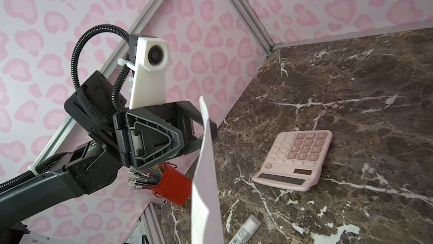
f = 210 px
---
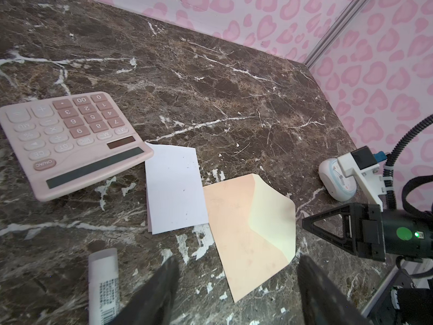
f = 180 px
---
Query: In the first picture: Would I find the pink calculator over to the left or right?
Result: Right.
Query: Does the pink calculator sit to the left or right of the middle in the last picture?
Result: Left.
